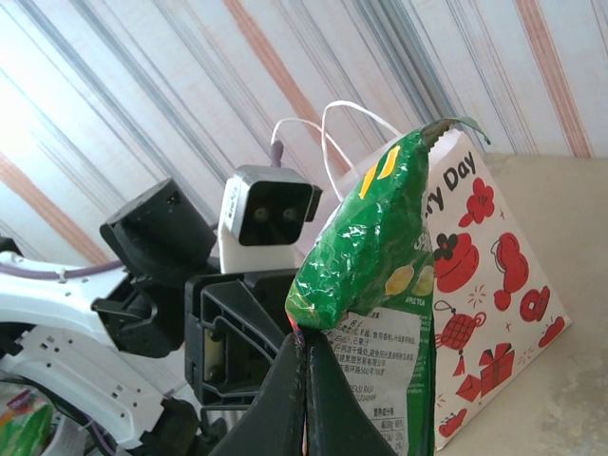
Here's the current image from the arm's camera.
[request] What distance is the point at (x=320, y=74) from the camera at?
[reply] Measured from the camera, the point at (x=320, y=74) is 78.7 centimeters away.
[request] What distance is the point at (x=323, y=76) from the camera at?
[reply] Measured from the camera, the point at (x=323, y=76) is 79.0 centimeters away.
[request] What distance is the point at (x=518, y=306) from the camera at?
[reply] Measured from the camera, the point at (x=518, y=306) is 37.4 centimeters away.
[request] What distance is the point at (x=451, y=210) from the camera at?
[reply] Measured from the camera, the point at (x=451, y=210) is 32.7 centimeters away.
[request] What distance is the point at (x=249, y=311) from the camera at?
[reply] Measured from the camera, the point at (x=249, y=311) is 18.0 centimeters away.
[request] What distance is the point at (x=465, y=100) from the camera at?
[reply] Measured from the camera, the point at (x=465, y=100) is 78.3 centimeters away.
